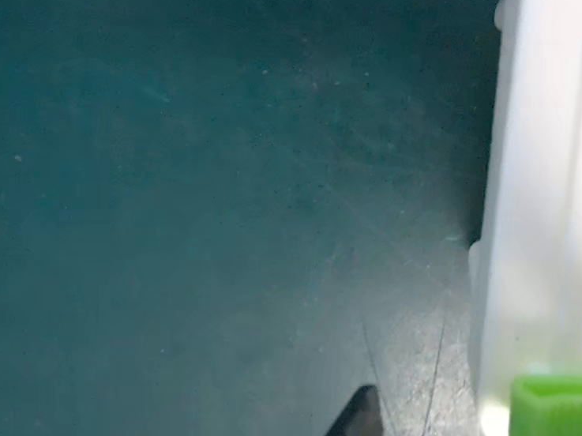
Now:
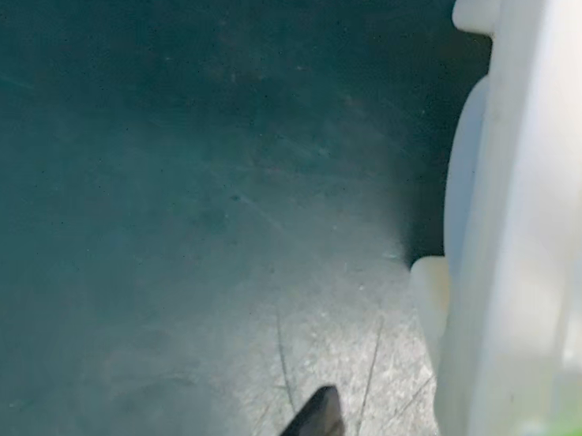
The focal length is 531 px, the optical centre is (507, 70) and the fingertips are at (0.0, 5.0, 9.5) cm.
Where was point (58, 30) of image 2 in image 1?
[186, 54]
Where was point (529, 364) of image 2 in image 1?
[530, 309]
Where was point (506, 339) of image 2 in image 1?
[506, 286]
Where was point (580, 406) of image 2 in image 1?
[580, 350]
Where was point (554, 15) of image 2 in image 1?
out of view
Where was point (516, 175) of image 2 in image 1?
[506, 144]
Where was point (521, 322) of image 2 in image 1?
[518, 272]
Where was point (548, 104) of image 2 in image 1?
[530, 79]
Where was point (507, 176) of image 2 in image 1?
[501, 146]
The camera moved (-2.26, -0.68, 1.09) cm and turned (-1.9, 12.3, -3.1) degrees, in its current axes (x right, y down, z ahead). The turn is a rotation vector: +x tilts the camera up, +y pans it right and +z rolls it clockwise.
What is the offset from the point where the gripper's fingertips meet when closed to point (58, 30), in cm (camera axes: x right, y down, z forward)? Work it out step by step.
In image 1: (186, 54)
Lens distortion: small
Corrected for the turn = (186, 54) rotated by (1.9, -12.3, 3.1) degrees = (5, 8)
Shift in x = 5 − 58 = -53 px
Pixels from centre = 5 − 507 = -502 px
Depth = (focal length × move right − pixels from centre × move ahead) ÷ shift = (531 × (-2.26) − (-502) × 1.09) ÷ (-53) = (-1200.06 − (-547.18)) ÷ (-53) = -652.88 ÷ (-53) = 12.3 cm
Right of the camera = (x − centre x) × depth ÷ focal length = (58 − 507) × 12.3 ÷ 531 = -10.4 cm
Down from the camera = (y − centre y) × depth ÷ focal length = (30 − 70) × 12.3 ÷ 531 = -0.9 cm
Offset = (right, down, depth) − fingertips = (-10.4, -0.9, 12.3) − (0.0, 5.0, 9.5) = (-10.4, -5.9, 2.8) cm
Is that point where the fingertips would close? no
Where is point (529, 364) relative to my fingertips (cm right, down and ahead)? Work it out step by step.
In image 1: (530, 309)
Lens distortion: small
Corrected for the turn = (530, 309) rotated by (1.9, -12.3, 3.1) degrees = (403, 290)
Shift in x = 403 − 529 = -126 px
Pixels from centre = 403 − 507 = -104 px
Depth = (focal length × move right − pixels from centre × move ahead) ÷ shift = (531 × (-2.26) − (-104) × 1.09) ÷ (-126) = (-1200.06 − (-113.36)) ÷ (-126) = -1086.7 ÷ (-126) = 8.6 cm
Right of the camera ≈ 0.4 cm
Down from the camera ≈ 4.5 cm
Offset = (right, down, depth) − fingertips = (0.4, 4.5, 8.6) − (0.0, 5.0, 9.5) = (0.4, -0.5, -0.9) cm
Is that point where the fingertips would close? yes
